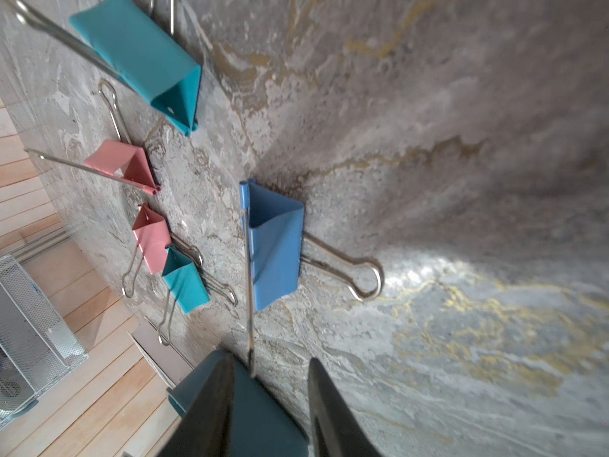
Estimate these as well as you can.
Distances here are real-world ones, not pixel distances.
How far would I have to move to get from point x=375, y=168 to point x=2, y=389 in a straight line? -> 896 millimeters
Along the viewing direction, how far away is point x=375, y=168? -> 85 millimeters
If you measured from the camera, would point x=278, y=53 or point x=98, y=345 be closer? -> point x=278, y=53
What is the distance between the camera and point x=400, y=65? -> 68 millimeters
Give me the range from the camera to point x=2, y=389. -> 496 millimeters
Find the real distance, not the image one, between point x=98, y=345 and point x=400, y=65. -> 946 millimeters
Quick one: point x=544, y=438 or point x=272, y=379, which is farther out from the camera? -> point x=272, y=379
